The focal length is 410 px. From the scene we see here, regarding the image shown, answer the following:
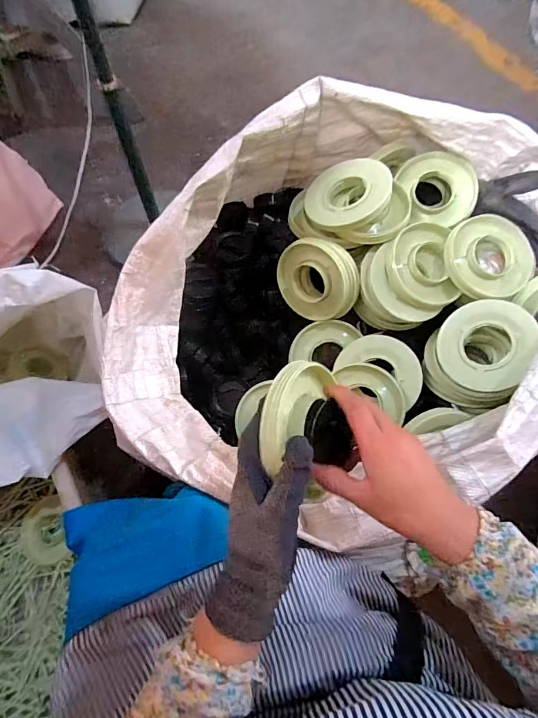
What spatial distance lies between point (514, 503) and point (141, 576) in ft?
3.078

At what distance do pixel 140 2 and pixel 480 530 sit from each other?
2358 mm

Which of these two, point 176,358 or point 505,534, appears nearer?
point 505,534

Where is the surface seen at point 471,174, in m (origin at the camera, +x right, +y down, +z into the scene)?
(0.316, -0.287, 0.636)

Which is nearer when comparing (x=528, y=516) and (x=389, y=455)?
(x=389, y=455)

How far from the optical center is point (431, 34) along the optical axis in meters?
1.885

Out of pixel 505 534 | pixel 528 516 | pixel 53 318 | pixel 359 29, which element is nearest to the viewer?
pixel 505 534

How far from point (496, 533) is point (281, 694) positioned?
0.805 ft

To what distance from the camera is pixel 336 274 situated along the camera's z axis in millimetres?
624

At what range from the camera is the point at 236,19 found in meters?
1.844

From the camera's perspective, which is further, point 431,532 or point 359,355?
point 359,355

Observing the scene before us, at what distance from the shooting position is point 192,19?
6.044 feet

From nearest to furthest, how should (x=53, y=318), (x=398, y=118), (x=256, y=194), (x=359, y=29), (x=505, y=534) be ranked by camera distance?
1. (x=505, y=534)
2. (x=398, y=118)
3. (x=256, y=194)
4. (x=53, y=318)
5. (x=359, y=29)

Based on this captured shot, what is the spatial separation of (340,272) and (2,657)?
929mm

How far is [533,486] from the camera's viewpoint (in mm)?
1001

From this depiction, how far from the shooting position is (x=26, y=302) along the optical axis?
59.6 cm

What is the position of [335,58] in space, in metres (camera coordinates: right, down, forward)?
(0.288, -1.310, 1.779)

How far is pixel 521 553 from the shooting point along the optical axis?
0.314 metres

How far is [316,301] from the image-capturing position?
0.660 metres

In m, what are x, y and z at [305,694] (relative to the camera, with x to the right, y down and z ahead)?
(0.034, 0.308, 0.374)

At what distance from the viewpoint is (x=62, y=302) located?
1.103 m

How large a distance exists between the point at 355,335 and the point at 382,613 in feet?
1.287

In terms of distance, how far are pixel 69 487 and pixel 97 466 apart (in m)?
0.267
